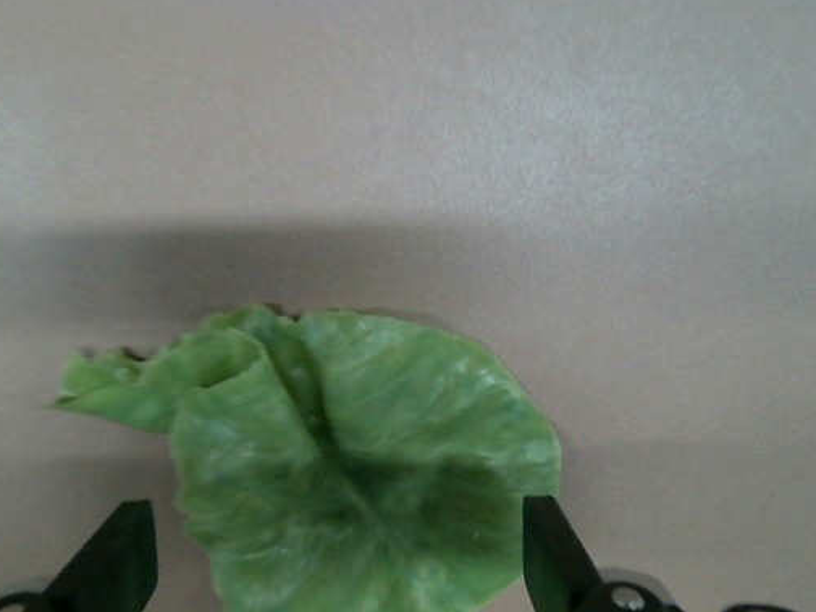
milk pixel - not visible
